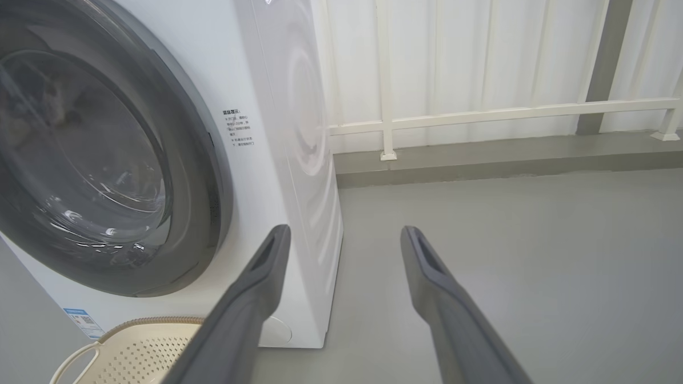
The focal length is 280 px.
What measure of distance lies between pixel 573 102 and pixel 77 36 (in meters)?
1.556

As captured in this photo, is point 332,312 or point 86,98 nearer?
point 86,98

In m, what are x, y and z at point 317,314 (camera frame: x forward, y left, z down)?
(0.530, 0.049, 0.239)

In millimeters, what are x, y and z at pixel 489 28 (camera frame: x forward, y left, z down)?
(1109, -564, -627)

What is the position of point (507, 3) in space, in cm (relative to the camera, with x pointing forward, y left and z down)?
(107.5, -61.7, -70.4)

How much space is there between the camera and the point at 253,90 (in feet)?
1.100

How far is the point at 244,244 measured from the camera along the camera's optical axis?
438 mm

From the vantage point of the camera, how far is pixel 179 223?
39.6 centimetres

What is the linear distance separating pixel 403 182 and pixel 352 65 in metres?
0.538

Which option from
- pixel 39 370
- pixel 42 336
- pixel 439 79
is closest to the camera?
pixel 39 370

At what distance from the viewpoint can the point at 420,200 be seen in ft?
3.600

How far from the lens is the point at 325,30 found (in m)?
1.165

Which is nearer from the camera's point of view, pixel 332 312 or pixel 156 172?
pixel 156 172

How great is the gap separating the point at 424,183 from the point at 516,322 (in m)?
0.718

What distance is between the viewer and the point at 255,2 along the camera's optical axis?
0.343 m

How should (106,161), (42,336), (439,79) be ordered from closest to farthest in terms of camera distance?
(106,161) → (42,336) → (439,79)

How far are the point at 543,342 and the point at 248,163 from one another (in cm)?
63.9

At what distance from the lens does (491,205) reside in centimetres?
100.1

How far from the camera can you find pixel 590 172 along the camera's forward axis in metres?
1.116

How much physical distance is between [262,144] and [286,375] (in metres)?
0.460

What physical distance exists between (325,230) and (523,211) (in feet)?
2.319

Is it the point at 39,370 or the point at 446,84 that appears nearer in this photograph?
the point at 39,370

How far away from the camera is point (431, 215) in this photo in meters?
0.990
